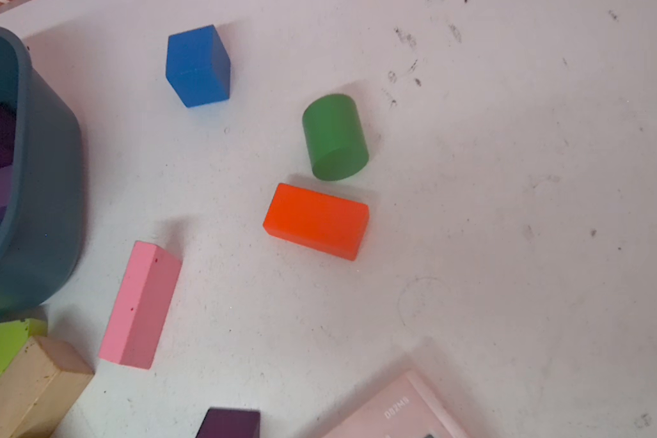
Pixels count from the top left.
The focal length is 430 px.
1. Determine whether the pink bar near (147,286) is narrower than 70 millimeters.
yes
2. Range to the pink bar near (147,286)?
It's 227 millimeters away.
